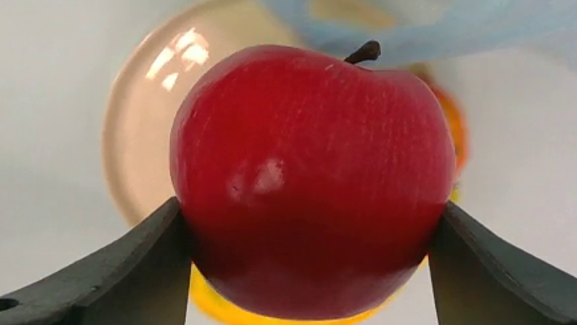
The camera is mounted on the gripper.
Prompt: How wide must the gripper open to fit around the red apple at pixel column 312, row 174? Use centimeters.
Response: About 6.8 cm across.

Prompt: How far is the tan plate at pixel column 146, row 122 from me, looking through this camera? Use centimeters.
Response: 30.4 cm or so.

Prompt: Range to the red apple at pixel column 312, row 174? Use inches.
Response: Somewhere near 4.4 in.

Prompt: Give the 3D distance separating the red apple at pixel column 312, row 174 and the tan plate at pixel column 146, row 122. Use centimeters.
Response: They're about 21.5 cm apart.

